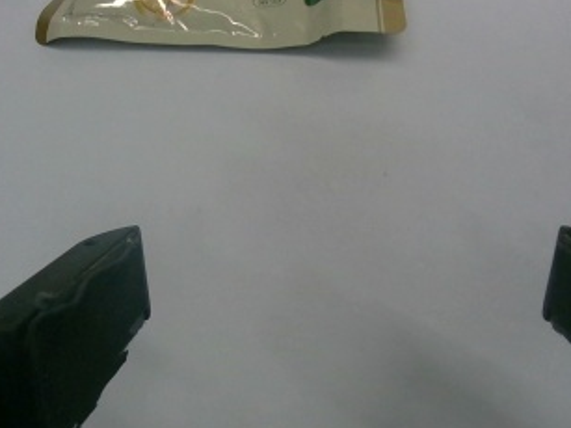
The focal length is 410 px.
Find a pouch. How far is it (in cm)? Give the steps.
Position in the image: (224, 15)
Edges: (38, 21), (406, 21)
Size in the image = 406 − 38 = 368 px
True size ≈ 18.0 cm
Distance from the camera = focal length × true size / size in the image = 410 × 18.0 / 368 = 20.1 cm
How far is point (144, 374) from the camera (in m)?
0.127
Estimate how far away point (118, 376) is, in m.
0.126
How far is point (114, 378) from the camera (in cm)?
12.6
